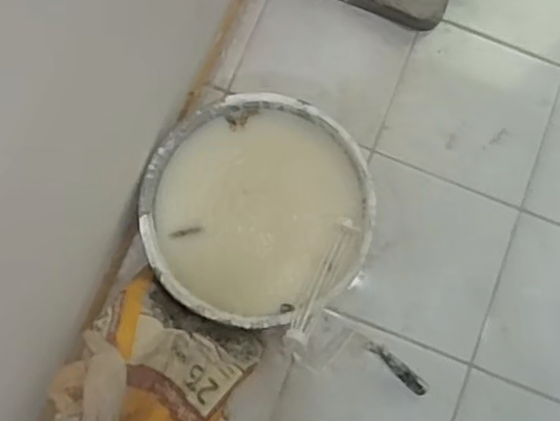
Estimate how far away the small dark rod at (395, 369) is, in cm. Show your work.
Edge pixels: (370, 341), (425, 394)
True size ~ 13.5 cm
Size in pixels = sqrt((425 - 370)**2 + (394 - 341)**2) = 76 px
Focal length ~ 660 px
Depth = focal length * true size / size in pixels = 660 * 13.5 / 76 = 117.2 cm
